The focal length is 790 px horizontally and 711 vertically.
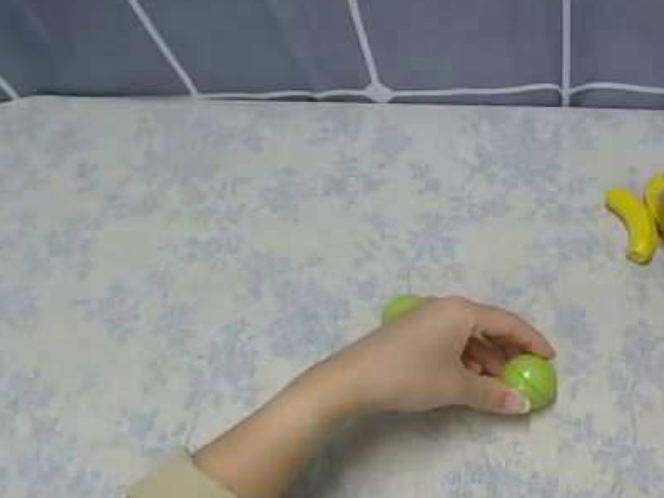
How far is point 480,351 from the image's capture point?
18.71 inches

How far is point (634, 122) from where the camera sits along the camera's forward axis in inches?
23.23

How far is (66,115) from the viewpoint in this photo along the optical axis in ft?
2.28

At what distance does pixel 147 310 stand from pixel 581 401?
293 millimetres

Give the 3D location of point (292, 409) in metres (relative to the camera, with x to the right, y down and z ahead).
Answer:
(-0.017, 0.084, 0.382)

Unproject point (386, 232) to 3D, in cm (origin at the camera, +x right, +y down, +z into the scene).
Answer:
(4.0, -1.3, 57.0)

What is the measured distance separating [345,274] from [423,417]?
0.420ft

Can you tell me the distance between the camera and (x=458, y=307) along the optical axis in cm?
42.9

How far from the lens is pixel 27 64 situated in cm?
68.9

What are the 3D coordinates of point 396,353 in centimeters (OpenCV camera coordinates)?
(3.3, 5.9, 40.4)

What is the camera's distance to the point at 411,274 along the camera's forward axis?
0.54 m

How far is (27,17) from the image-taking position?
0.64 m

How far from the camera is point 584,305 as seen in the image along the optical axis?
0.50 m

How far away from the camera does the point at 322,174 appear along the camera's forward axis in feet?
2.02
